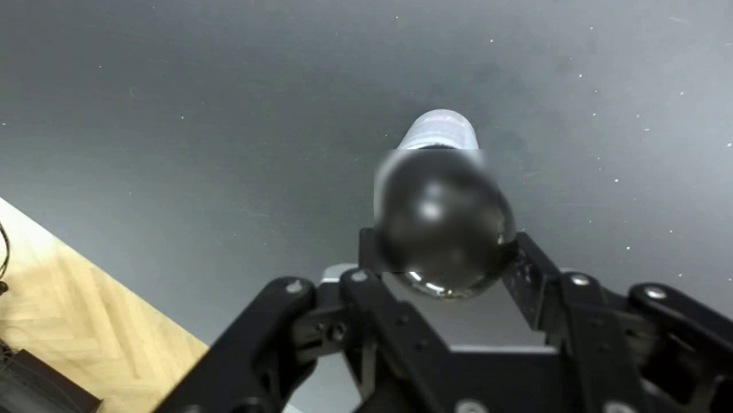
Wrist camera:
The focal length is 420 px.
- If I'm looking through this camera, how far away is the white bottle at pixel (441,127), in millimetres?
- Its depth is about 254 mm.
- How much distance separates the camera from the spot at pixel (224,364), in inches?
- Roughly 3.4 in from the viewpoint.
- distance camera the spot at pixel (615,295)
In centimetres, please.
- I'd say 12.7 cm.
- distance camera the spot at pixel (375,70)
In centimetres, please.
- 31.5 cm.
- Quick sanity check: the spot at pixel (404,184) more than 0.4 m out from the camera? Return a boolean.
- False
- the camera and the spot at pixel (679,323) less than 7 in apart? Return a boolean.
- True
